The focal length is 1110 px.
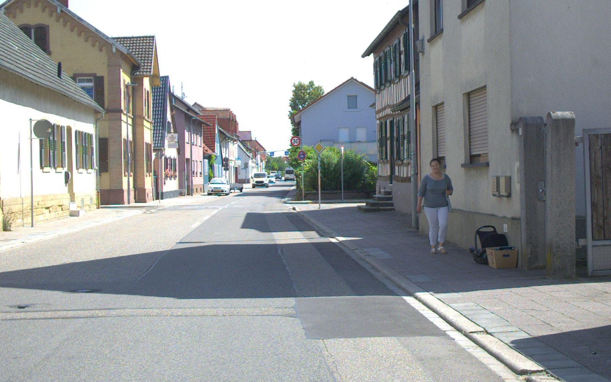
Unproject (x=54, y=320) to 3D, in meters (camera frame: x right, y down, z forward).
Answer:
(-2.65, 1.36, 11.69)

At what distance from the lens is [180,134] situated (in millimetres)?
77998

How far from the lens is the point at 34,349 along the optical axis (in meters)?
9.79

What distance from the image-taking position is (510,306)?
11912 millimetres

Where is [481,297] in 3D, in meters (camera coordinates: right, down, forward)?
(2.03, 1.22, 12.81)

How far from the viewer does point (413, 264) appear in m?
17.5

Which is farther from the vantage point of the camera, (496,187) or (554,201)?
(496,187)

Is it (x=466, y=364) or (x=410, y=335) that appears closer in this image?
(x=466, y=364)

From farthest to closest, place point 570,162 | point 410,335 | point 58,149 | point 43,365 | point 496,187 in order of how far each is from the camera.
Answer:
point 58,149 → point 496,187 → point 570,162 → point 410,335 → point 43,365

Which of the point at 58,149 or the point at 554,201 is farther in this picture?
the point at 58,149

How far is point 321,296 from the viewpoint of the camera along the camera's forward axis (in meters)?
13.5

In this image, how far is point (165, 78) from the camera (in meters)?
71.8

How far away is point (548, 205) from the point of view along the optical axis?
49.8 ft

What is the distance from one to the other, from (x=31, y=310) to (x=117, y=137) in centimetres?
4725

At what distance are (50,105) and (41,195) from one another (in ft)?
11.3

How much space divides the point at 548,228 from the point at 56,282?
696cm

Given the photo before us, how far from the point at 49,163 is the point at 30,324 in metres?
25.5

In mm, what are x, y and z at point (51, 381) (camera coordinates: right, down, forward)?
(-1860, 1386, 8100)

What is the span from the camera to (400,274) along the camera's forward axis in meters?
15.8

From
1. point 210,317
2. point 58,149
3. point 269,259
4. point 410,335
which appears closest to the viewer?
point 410,335

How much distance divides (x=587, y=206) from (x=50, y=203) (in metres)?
23.3

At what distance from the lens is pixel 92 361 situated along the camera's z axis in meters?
9.04

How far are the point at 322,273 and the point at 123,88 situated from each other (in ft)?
145
